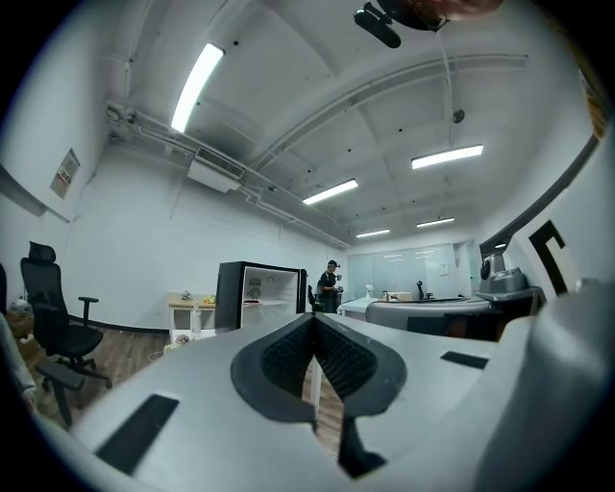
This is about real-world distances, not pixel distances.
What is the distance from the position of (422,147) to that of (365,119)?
1320 mm

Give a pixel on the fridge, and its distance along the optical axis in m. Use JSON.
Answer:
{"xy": [259, 293], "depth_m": 0.874}

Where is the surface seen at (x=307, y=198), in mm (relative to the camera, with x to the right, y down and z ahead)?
(-16, -902, 2784)

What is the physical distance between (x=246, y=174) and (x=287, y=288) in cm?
261.0

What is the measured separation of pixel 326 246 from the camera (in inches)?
204.50

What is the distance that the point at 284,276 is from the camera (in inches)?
37.31

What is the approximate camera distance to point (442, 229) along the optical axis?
13.455 ft

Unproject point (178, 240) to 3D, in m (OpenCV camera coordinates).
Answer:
(-2.198, -0.056, 1.959)

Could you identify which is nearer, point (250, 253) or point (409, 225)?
point (250, 253)

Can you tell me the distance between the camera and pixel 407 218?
4.925 metres

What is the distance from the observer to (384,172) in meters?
2.916

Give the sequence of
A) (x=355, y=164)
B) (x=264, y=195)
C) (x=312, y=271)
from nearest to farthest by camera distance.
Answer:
(x=355, y=164)
(x=264, y=195)
(x=312, y=271)

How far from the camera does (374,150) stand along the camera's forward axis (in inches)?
92.50

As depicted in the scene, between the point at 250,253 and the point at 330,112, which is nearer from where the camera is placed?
the point at 330,112

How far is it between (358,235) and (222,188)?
4413 mm

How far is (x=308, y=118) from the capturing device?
1595 mm

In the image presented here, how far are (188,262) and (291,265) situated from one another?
7.861ft

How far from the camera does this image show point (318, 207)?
4576 millimetres
